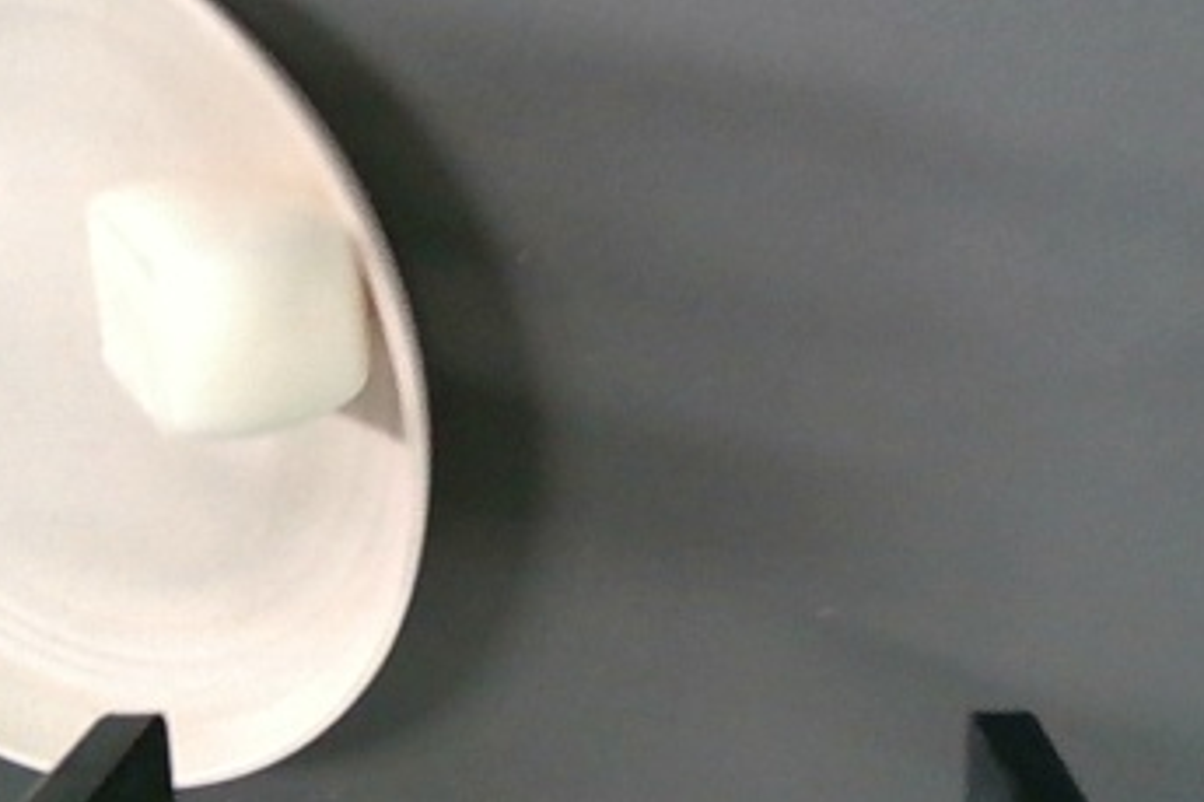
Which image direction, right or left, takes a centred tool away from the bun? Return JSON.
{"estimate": "right"}

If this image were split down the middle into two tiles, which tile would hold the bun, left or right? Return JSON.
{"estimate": "left"}

